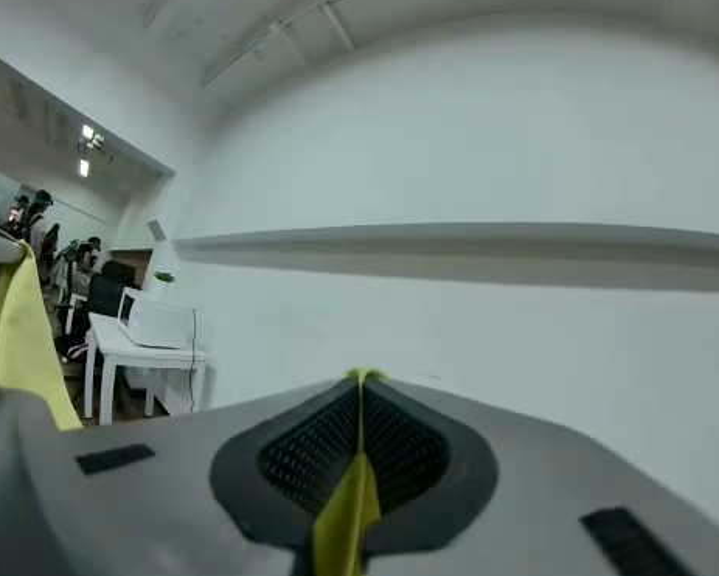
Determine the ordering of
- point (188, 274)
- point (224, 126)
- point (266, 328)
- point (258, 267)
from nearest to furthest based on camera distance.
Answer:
point (266, 328) → point (258, 267) → point (188, 274) → point (224, 126)

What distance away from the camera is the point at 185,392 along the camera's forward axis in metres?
1.359

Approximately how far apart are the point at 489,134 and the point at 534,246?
1.463ft

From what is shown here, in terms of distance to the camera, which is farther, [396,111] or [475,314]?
[396,111]

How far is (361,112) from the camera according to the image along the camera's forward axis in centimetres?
102.3

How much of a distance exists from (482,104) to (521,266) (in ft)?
2.238

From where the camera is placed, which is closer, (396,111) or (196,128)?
(396,111)

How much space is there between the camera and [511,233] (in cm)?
67.3

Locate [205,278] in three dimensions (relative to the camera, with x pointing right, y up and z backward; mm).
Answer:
(-1149, 45, -1585)

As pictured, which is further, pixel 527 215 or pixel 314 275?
pixel 314 275

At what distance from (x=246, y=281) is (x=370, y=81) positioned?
4.676 feet

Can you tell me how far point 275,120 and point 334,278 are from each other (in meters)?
1.365

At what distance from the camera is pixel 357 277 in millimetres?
994

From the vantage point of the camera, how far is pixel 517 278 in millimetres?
706

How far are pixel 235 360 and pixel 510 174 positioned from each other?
60.92 inches

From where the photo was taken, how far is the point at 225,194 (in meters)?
1.431

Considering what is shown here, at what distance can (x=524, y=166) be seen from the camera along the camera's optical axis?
60.4 centimetres

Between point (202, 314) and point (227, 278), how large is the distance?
0.346 m

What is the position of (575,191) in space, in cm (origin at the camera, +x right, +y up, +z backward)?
(66.0, 27.3, -51.5)

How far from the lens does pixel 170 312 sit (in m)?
1.081

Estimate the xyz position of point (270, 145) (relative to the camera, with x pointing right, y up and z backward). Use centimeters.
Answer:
(-60.3, 93.8, -133.5)

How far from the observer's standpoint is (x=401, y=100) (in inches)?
36.11

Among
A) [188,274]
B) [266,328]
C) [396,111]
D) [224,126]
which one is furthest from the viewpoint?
[224,126]
